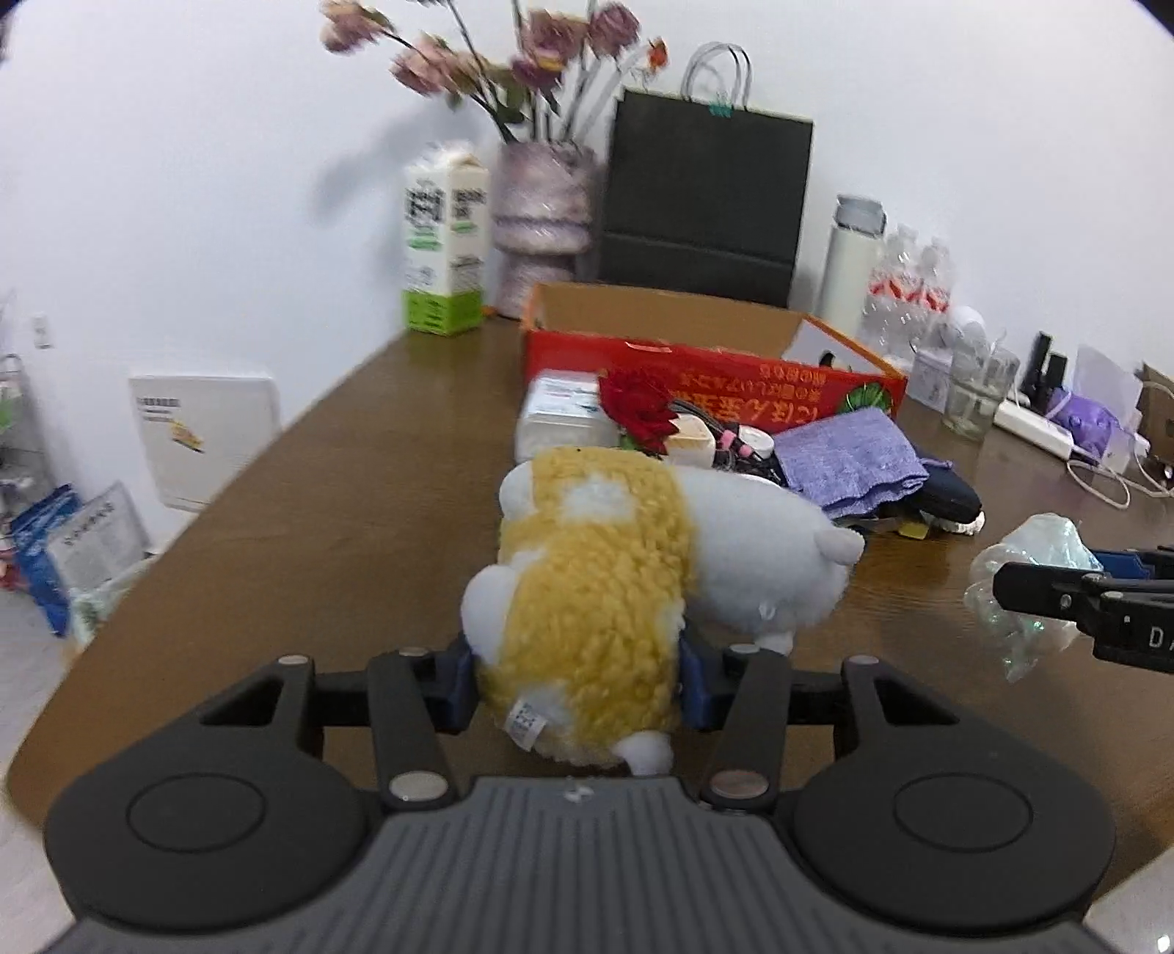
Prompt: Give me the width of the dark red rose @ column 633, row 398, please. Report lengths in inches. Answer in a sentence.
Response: The breadth of the dark red rose @ column 633, row 398 is about 2.0in.

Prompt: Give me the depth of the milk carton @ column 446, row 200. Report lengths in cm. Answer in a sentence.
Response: Along the camera's viewing axis, the milk carton @ column 446, row 200 is 52.5cm out.

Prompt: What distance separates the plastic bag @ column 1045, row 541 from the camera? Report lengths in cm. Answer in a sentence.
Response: The distance from the camera to the plastic bag @ column 1045, row 541 is 16.9cm.

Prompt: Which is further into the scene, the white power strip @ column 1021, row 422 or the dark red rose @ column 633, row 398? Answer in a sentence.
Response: Between the white power strip @ column 1021, row 422 and the dark red rose @ column 633, row 398, the object deeper in the scene is the white power strip.

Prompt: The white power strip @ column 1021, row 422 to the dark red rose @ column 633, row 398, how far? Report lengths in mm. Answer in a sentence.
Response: The Euclidean distance from the white power strip @ column 1021, row 422 to the dark red rose @ column 633, row 398 measures 596mm.

